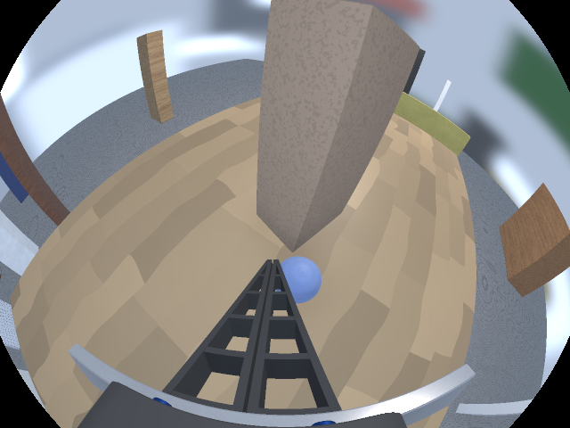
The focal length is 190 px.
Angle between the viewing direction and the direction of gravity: 37 deg
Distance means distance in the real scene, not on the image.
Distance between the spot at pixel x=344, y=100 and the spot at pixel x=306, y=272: 13.6 centimeters
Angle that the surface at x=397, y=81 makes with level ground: 90 deg
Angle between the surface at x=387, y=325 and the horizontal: 0 deg
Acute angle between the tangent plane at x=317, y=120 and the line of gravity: 0 deg
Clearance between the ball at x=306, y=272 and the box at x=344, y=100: 1.7 centimeters
